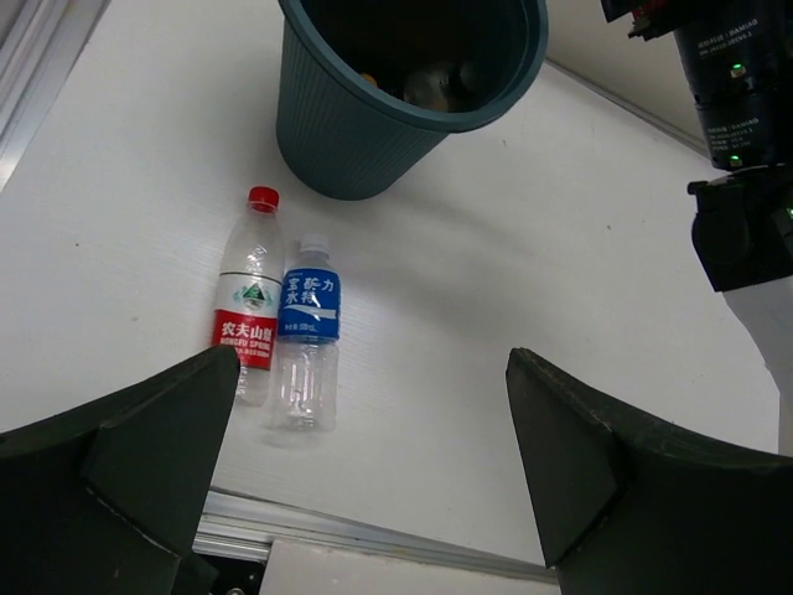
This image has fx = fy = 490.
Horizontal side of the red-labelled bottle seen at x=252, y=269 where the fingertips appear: right
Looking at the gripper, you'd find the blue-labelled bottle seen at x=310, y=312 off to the left in this shot.
